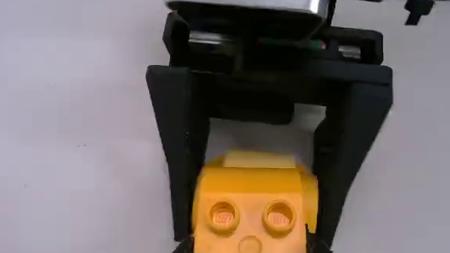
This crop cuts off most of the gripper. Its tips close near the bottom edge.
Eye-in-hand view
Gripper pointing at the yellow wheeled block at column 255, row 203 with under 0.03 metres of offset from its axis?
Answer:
Yep
